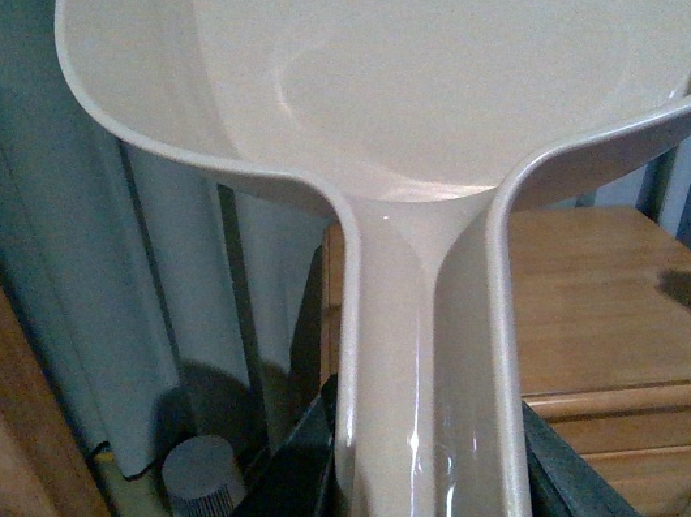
Of point (278, 25) and point (682, 233), the one with the larger depth is point (682, 233).
Between point (158, 417) and point (499, 498), the one lying at greater depth is point (158, 417).
Between point (518, 464) and point (108, 459), the one lying at greater depth is point (108, 459).
